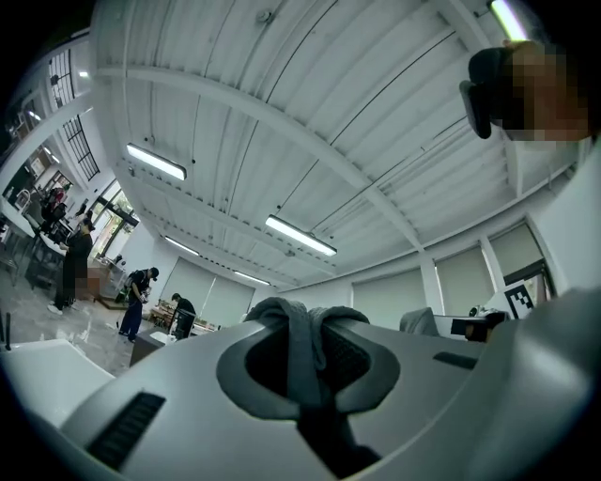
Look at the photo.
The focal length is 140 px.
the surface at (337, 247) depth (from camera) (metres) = 2.71
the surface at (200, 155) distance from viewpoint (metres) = 1.49
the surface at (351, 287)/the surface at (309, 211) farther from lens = surface at (351, 287)
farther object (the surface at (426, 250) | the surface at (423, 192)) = surface at (426, 250)
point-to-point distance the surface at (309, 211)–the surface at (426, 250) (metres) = 2.12
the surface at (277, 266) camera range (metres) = 4.04
